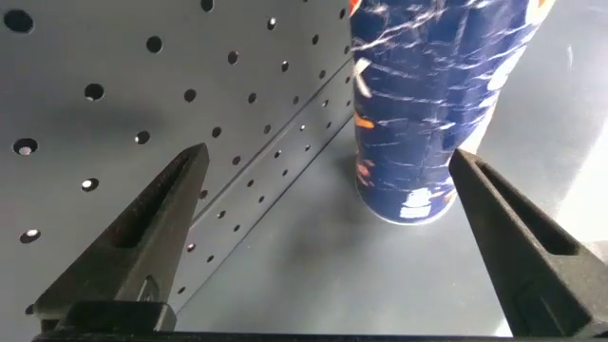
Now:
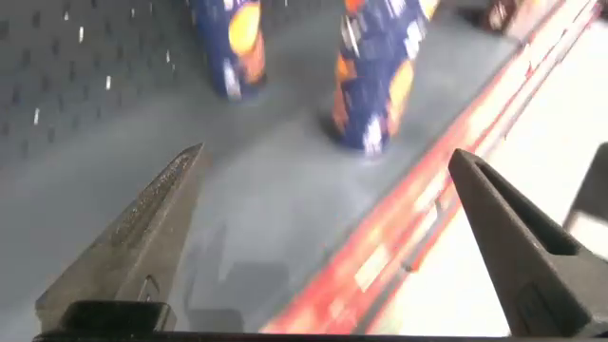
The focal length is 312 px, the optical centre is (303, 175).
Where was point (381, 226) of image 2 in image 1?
out of view
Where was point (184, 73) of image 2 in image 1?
[301, 180]
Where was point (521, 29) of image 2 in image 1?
out of view
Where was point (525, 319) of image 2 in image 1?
on the gripper
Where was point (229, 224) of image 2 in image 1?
out of view
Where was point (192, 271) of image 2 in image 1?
out of view
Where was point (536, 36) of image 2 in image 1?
out of view
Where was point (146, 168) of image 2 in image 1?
out of view
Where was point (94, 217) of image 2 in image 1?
out of view
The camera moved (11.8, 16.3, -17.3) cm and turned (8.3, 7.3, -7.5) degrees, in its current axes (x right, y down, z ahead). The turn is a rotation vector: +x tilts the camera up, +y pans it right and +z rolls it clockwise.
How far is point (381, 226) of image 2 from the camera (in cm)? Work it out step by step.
Same point in image 1: out of view, so can't triangulate
Estimated depth ≈ 27.3 cm
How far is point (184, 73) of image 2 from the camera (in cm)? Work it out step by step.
Same point in image 1: (301, 180)
Lens distortion: small
With the camera's turn undone = (301, 180) rotated by (-8.3, -7.3, 7.5) degrees = (257, 223)
Shift in y = 223 - 73 = 150 px
Pixels from centre = 223 - 175 = 48 px
Depth = (focal length · move down - pixels from centre · move ahead) / shift = (312 · 16.3 - 48 · (-17.3)) / 150 = (5085.6 - (-830.4)) / 150 = 5916 / 150 = 39.4 cm
